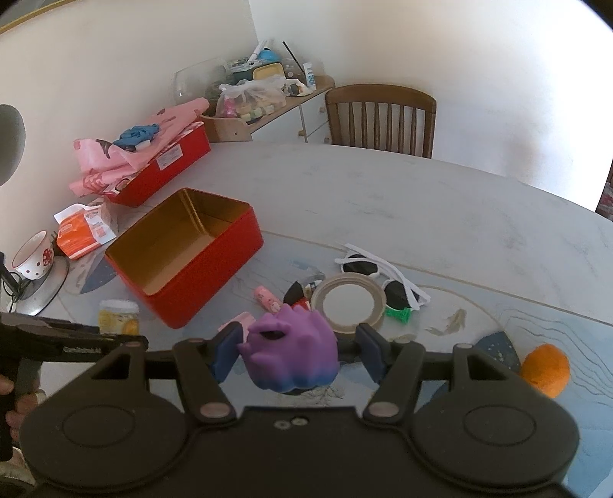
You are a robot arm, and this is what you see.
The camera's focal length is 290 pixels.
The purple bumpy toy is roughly four centimetres across.
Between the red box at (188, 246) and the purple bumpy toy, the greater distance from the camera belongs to the red box.
